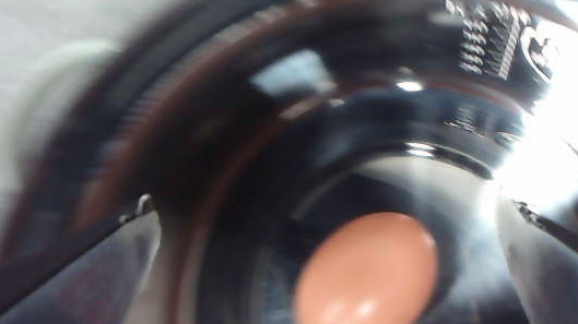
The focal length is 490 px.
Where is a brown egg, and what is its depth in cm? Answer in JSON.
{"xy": [366, 278], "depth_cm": 17.1}
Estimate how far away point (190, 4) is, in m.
0.175
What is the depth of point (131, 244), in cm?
11.2
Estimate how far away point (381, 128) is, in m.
0.228
